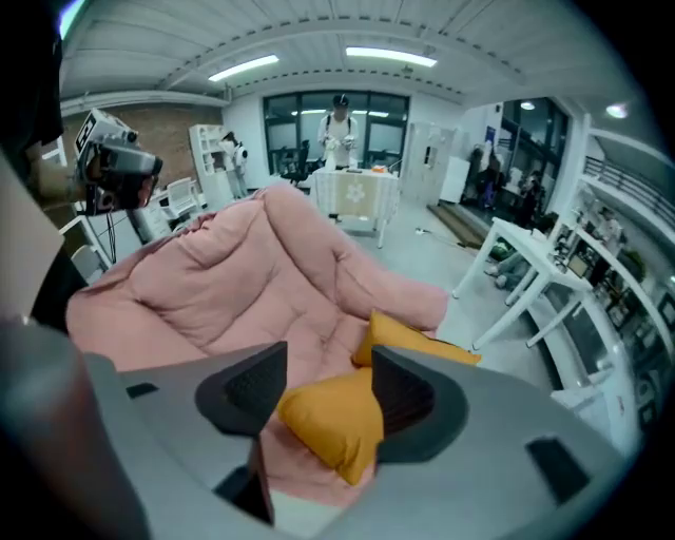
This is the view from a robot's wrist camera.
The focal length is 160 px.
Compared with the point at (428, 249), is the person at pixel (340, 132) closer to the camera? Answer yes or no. yes
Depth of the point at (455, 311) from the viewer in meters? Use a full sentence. From the viewpoint of this photo, the point at (455, 311) is 1.09 m away.
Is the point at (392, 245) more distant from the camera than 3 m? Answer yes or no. no
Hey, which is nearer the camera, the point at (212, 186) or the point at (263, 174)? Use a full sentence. Between the point at (212, 186) and the point at (263, 174), the one more in the foreground is the point at (212, 186).
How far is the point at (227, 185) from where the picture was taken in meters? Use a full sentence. The point at (227, 185) has a depth from the camera of 2.89 m.
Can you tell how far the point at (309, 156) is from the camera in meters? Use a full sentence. Looking through the camera, the point at (309, 156) is about 3.31 m away.
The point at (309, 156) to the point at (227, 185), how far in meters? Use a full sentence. The segment joining the point at (309, 156) and the point at (227, 185) has a length of 1.99 m.
